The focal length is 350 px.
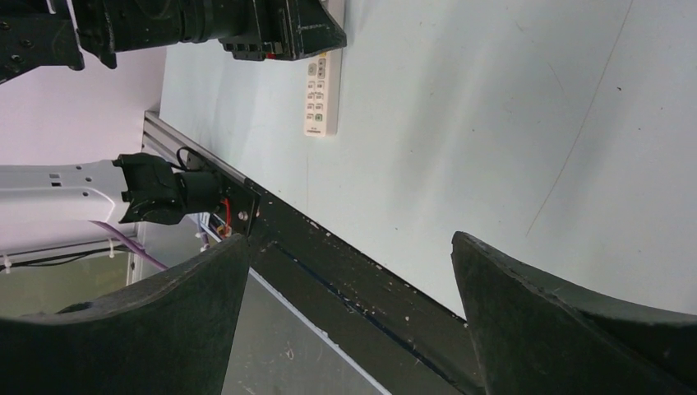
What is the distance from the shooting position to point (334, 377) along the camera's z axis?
426 millimetres

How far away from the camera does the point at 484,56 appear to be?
29.1 centimetres

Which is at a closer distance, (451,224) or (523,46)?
(523,46)

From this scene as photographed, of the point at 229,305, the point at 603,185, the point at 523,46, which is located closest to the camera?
the point at 229,305

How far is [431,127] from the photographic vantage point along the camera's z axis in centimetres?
32.6

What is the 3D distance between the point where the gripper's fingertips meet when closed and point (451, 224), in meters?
0.194

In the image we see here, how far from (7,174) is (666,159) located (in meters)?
0.562

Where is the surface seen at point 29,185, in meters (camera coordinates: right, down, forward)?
(-0.329, -0.014, 0.357)

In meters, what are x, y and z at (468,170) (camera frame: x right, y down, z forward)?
(0.102, -0.025, 0.307)

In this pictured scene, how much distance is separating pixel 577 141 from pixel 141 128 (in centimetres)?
77.3

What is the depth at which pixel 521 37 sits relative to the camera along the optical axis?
0.272 metres

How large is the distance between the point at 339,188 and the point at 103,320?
0.344m

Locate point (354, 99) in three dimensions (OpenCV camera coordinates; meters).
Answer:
(0.004, -0.107, 0.380)

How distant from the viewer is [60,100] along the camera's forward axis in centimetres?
60.7

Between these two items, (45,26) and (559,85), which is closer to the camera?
(45,26)

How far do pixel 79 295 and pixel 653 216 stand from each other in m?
1.070

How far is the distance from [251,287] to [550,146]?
427mm

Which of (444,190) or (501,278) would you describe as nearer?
(501,278)

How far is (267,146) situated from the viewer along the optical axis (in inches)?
18.88

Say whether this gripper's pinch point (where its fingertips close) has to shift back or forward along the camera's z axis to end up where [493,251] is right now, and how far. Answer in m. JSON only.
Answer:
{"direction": "back", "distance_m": 0.032}

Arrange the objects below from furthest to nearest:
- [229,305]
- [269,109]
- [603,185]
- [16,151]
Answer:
1. [16,151]
2. [269,109]
3. [603,185]
4. [229,305]

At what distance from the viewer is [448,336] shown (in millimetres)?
329

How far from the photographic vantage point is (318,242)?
42.8 centimetres

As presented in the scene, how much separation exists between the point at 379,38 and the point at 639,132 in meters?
0.235

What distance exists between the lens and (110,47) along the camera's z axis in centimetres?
23.6

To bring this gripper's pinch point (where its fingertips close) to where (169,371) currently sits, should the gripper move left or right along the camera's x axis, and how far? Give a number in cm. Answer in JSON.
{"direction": "left", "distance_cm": 4.3}

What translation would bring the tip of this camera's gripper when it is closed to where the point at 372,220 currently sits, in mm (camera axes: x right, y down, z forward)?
(23, 6, 228)
